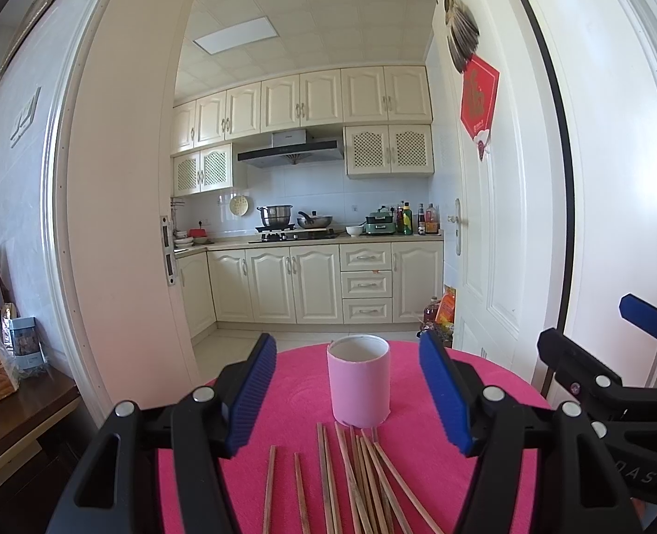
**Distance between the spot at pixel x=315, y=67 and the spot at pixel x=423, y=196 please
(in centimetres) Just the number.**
155.4

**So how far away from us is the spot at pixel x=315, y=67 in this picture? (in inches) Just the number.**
82.3

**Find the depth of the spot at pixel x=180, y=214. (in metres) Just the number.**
2.780

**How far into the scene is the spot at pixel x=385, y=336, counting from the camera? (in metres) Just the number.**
2.190

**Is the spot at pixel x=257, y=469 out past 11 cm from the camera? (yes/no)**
Yes

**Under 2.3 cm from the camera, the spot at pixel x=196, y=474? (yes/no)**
No

